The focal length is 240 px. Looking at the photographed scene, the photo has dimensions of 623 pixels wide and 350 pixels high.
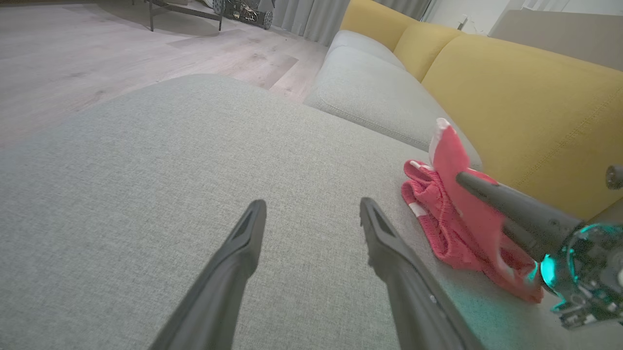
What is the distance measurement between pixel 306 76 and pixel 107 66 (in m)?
1.308

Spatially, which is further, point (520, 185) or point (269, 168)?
point (520, 185)

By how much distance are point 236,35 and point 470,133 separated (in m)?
2.218

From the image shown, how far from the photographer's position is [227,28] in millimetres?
2261

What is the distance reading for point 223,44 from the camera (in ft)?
5.990

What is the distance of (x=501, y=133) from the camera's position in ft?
2.354

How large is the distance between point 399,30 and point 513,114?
221.6cm

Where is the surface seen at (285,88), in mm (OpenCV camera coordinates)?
(-173, -637, 1558)

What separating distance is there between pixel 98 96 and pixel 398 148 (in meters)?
1.088

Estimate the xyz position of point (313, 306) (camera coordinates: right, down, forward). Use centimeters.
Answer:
(0.1, 9.1, 17.8)

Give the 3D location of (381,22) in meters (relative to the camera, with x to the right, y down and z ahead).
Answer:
(0.727, -1.698, 2.429)

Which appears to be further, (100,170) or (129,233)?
(100,170)

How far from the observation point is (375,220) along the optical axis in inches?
3.51

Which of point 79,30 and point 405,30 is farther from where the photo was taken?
point 405,30

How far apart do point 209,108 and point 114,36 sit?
1584mm

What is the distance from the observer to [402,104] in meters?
0.724

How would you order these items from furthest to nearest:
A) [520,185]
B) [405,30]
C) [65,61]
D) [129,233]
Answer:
[405,30], [65,61], [520,185], [129,233]

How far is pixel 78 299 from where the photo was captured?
0.457ft

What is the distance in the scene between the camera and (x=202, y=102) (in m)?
0.342

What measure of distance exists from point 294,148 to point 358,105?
1.322 feet

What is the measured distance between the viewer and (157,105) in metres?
0.307

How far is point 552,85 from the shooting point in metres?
0.607

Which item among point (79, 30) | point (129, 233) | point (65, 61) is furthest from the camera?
point (79, 30)
